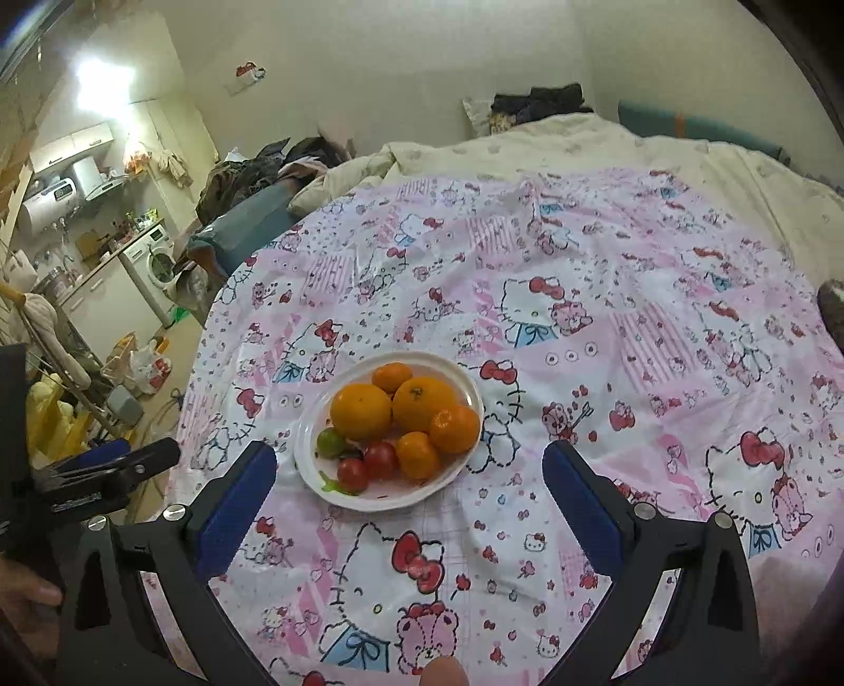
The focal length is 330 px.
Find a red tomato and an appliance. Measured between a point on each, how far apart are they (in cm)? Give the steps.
Red tomato: at (379, 458), depth ≈ 29.0 cm
Appliance: at (145, 253), depth ≈ 197.1 cm
Offset in the image plane ≈ 236.6 cm
Depth offset = 197.1 - 29.0 = 168.1 cm
Distance = √(offset in the image plane² + depth offset²) = √(236.6² + 168.1²) = 290.2 cm
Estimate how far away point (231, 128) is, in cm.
122.8
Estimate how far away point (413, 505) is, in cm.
26.0
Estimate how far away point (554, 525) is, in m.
0.20
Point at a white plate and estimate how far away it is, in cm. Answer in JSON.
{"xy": [394, 494], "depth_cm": 27.0}
